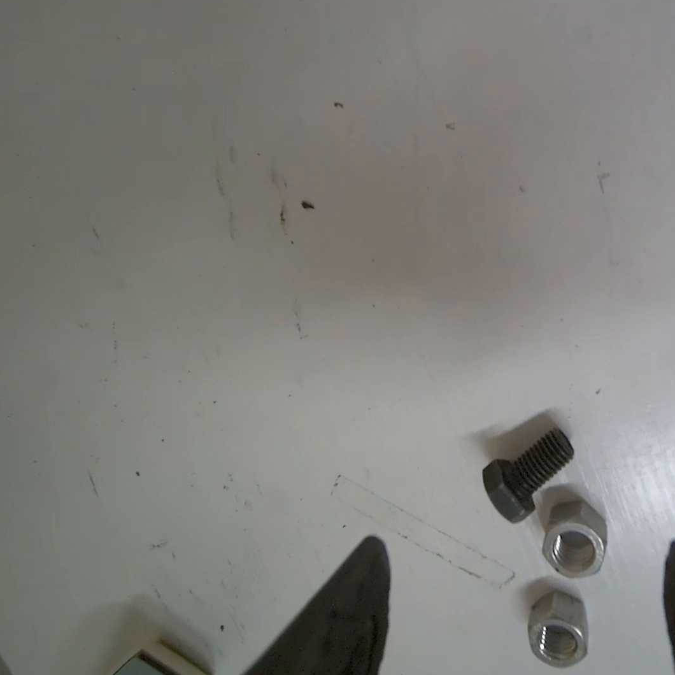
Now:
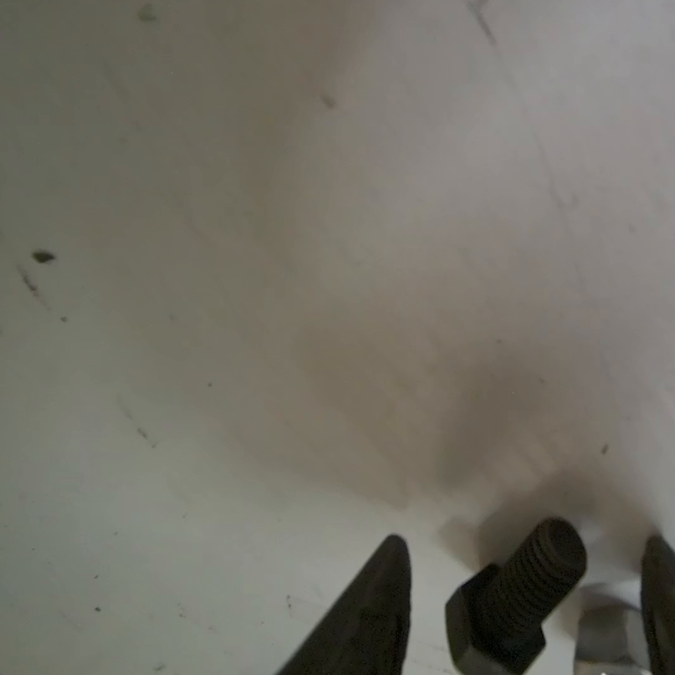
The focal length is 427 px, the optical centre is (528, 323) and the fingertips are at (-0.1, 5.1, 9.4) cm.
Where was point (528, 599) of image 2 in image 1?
[541, 463]
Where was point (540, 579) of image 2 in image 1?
[551, 452]
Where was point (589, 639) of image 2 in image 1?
[558, 515]
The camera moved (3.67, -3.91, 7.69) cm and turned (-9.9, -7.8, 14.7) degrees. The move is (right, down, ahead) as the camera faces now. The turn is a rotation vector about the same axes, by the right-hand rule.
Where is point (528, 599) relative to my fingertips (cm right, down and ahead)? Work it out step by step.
Same point in image 1: (541, 463)
Lens distortion: small
Without the rotation = (541, 463) rotated by (9.9, 7.8, -14.7) degrees = (623, 372)
Parallax in y = 372 - 599 = -227 px
Pixels from centre = 372 - 323 = 49 px
Depth = (focal length · move down - pixels from centre · move ahead) / parallax = (427 · (-3.91) - 49 · 7.69) / (-227) = (-1669.57 - 376.81) / (-227) = -2046.38 / (-227) = 9.0 cm
Right of the camera ≈ 0.0 cm
Down from the camera ≈ 5.5 cm
Offset = (right, down, depth) - fingertips = (0.0, 5.5, 9.0) - (-0.1, 5.1, 9.4) = (0.1, 0.4, -0.4) cm
Between the fingers? yes
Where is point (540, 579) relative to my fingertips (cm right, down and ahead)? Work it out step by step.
Same point in image 1: (551, 452)
Lens distortion: small
Without the rotation = (551, 452) rotated by (9.9, 7.8, -14.7) degrees = (630, 360)
Parallax in y = 360 - 579 = -219 px
Pixels from centre = 360 - 323 = 37 px
Depth = (focal length · move down - pixels from centre · move ahead) / parallax = (427 · (-3.91) - 37 · 7.69) / (-219) = (-1669.57 - 284.53) / (-219) = -1954.1 / (-219) = 8.9 cm
Right of the camera ≈ 0.3 cm
Down from the camera ≈ 5.0 cm
Offset = (right, down, depth) - fingertips = (0.3, 5.0, 8.9) - (-0.1, 5.1, 9.4) = (0.4, -0.1, -0.5) cm
Between the fingers? yes
